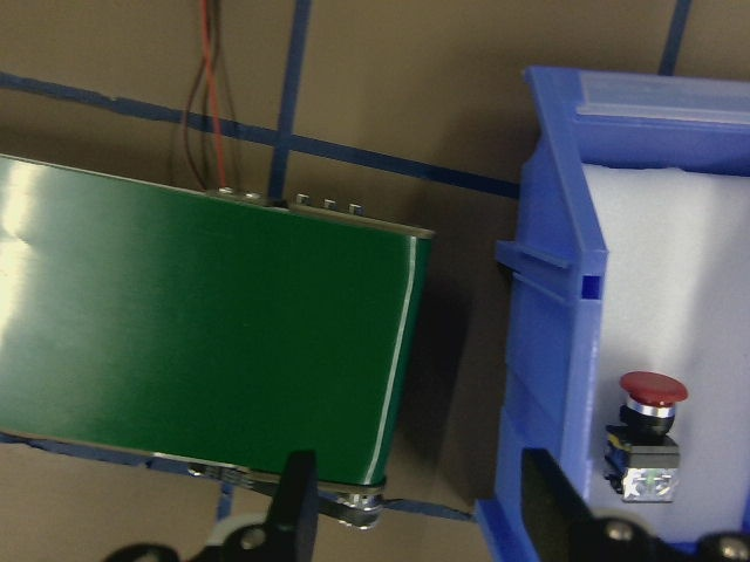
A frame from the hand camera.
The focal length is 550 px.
Q: How far is the red button near <646, 440> from my fingertips? Report lengths in cm.
A: 24.4 centimetres from the fingertips.
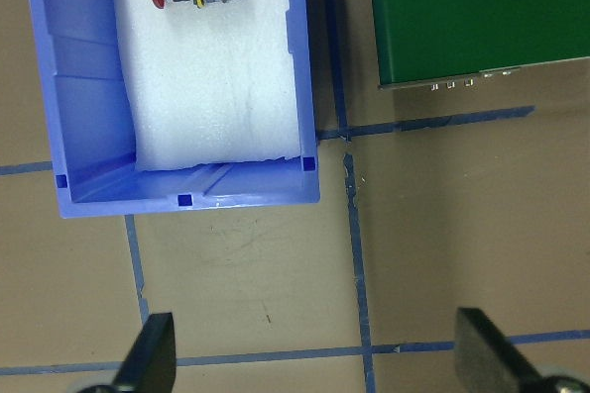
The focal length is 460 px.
Q: How far is the bin near <64, 66> from my fingertips? Report lengths in cm.
A: 29.5 centimetres from the fingertips.
